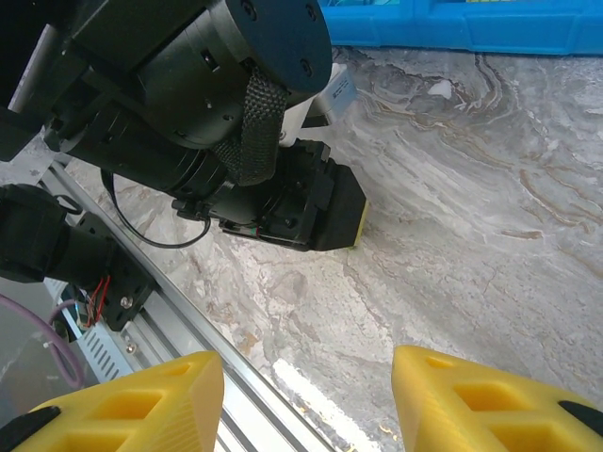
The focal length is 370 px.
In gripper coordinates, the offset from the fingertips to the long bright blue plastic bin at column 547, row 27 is 6.6 inches right, 3.5 inches up and 8.4 inches forward.
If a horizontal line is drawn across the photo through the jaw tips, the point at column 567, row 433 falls below it.
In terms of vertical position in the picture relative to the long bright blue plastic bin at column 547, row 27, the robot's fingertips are further down.
